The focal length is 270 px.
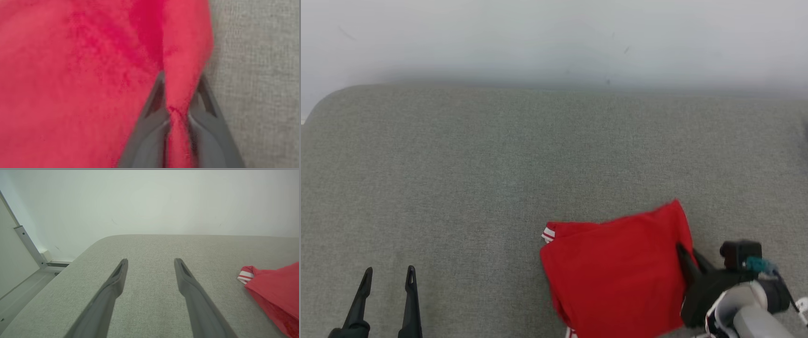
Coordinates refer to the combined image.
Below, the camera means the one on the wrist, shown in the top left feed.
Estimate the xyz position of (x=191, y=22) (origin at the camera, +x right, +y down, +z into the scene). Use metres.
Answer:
(0.016, -0.024, 0.101)

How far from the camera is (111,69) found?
12.3cm

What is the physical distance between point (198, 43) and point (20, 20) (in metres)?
0.102

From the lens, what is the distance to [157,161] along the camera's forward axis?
7.0 cm

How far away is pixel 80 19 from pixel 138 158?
0.091 m

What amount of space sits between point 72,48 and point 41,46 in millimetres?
16

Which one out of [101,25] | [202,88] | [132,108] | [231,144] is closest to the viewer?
[231,144]

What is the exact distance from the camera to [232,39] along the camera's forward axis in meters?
0.121

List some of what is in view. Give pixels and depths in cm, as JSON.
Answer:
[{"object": "red cloth", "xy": [59, 98], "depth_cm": 12.4}]

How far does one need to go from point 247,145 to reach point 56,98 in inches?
3.27

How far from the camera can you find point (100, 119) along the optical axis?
0.374ft

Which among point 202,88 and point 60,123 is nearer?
point 202,88

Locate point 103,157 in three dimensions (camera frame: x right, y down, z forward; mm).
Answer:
(-17, 27, 104)

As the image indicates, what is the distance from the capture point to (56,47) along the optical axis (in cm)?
13.5

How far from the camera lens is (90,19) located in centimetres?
13.4

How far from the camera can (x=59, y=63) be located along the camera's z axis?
0.131 metres

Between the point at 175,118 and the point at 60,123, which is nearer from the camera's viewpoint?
the point at 175,118

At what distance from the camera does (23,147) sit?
11.8 centimetres
